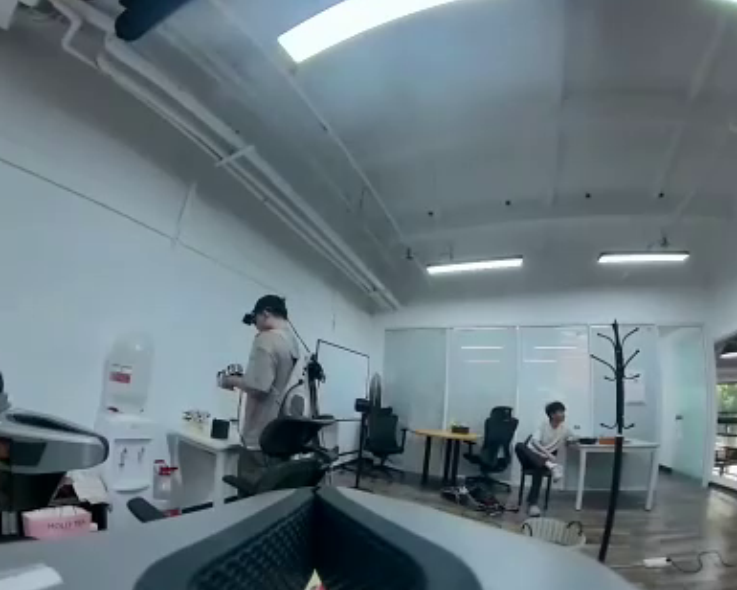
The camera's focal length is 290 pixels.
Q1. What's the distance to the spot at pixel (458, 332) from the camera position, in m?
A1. Approx. 4.68 meters

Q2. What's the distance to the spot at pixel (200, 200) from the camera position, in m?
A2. Approx. 2.16 meters

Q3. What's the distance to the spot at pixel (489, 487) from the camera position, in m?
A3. Approx. 3.23 meters

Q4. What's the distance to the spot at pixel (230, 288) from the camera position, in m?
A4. Approx. 2.39 meters

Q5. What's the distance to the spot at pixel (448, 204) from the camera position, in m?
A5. Approx. 4.04 meters

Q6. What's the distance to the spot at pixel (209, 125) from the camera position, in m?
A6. Approx. 1.69 meters

